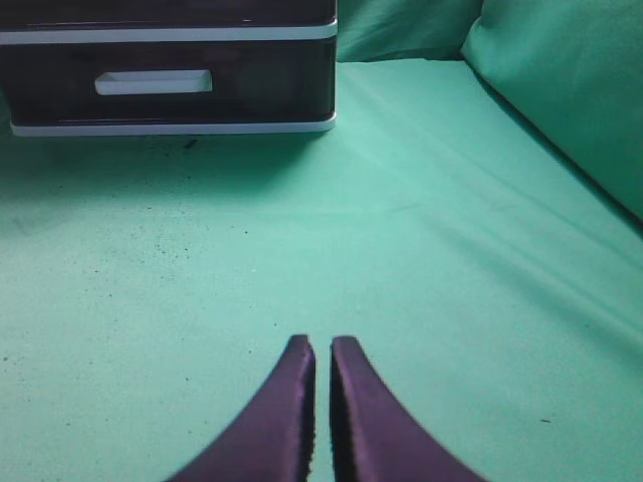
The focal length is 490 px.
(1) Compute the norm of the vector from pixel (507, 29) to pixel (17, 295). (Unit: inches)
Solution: 20.5 inches
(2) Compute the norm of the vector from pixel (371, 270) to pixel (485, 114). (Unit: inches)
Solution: 10.1 inches
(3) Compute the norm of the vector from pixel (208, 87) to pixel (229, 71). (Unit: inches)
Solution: 1.0 inches
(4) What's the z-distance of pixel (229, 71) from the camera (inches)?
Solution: 17.8 inches
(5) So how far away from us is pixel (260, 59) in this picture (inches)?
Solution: 17.5 inches
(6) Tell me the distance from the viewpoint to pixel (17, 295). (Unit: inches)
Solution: 12.8 inches
